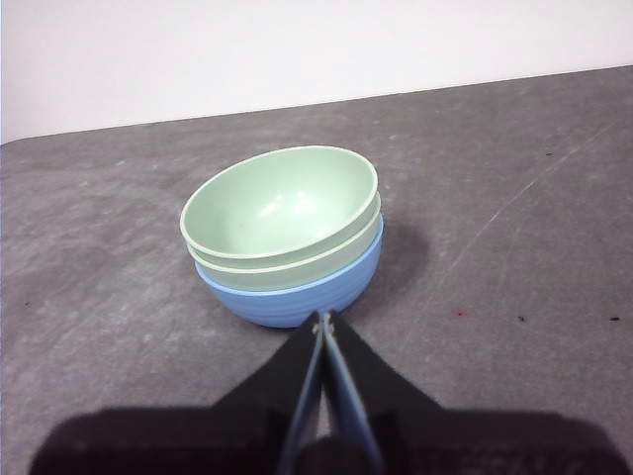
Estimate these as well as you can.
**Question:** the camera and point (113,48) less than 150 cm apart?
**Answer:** yes

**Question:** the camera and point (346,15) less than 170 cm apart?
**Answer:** yes

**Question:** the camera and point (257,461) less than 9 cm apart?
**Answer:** yes

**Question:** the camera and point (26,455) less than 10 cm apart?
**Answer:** no

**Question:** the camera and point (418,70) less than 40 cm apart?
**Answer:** no

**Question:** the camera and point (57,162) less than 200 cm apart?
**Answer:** yes

